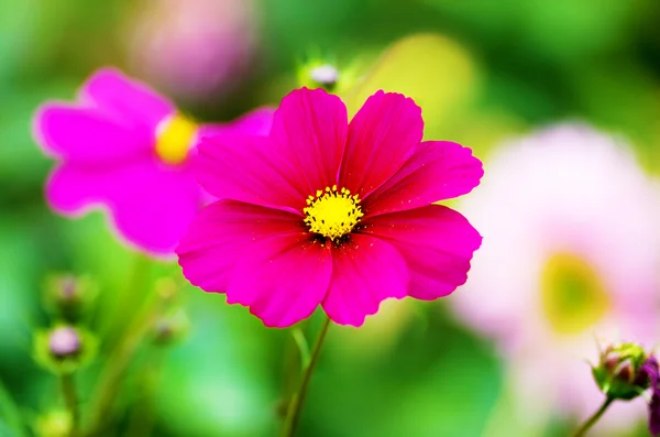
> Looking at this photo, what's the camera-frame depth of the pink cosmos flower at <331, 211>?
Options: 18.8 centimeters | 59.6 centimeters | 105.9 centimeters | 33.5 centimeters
33.5 centimeters
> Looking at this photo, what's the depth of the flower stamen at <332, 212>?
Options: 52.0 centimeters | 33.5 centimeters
33.5 centimeters
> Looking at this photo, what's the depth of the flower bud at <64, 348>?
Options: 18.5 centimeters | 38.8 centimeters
38.8 centimeters
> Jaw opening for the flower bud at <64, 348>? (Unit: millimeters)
17 millimeters
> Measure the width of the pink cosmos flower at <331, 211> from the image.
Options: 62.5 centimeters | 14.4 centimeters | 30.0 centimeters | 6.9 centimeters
6.9 centimeters
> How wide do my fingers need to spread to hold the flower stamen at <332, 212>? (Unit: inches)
0.5 inches
